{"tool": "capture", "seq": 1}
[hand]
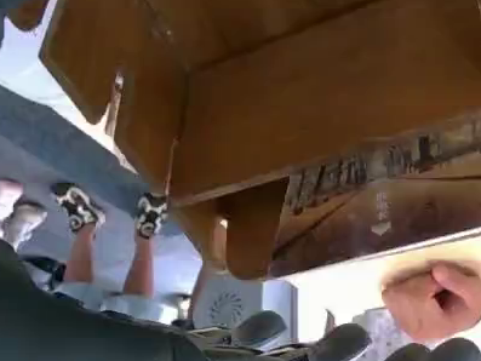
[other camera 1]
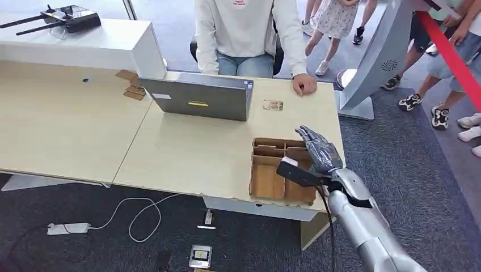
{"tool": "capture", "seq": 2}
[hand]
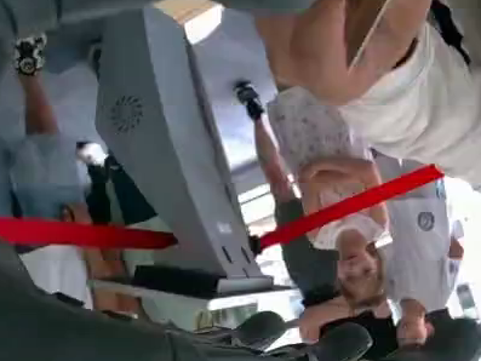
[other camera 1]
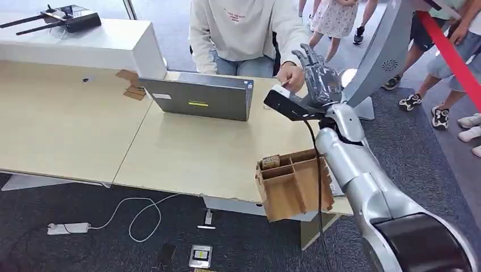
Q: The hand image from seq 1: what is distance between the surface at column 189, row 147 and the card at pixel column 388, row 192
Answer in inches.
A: 3.0 inches.
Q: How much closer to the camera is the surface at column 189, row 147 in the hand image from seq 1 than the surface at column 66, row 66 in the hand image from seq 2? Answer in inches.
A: 79.2 inches.
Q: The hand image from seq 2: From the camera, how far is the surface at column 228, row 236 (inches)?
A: 53.4 inches.
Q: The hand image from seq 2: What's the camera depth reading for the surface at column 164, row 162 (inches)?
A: 53.1 inches.
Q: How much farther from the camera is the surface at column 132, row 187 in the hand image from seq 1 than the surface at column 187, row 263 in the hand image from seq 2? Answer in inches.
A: 23.9 inches.
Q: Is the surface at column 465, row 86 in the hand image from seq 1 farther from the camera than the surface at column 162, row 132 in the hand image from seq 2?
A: No.
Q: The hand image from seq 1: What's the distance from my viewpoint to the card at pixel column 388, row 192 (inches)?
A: 4.7 inches.
